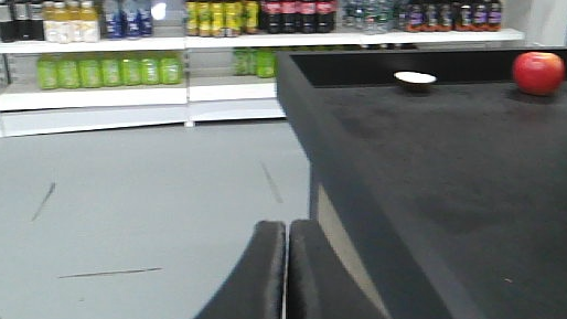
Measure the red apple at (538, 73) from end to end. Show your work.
Actual span ≈ 8.7 cm
Endpoints: (538, 52), (538, 95)
Span in pixels = 95 - 52 = 43 px
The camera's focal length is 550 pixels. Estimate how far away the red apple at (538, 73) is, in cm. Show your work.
Depth = focal length * actual span / span in pixels = 550 * 8.7 / 43 = 111.3 cm
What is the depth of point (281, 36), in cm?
278.1
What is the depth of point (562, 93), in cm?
113.9
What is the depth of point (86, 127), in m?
2.641
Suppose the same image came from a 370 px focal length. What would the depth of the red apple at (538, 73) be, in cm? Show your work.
Depth = focal length * actual span / span in pixels = 370 * 8.7 / 43 = 74.9 cm
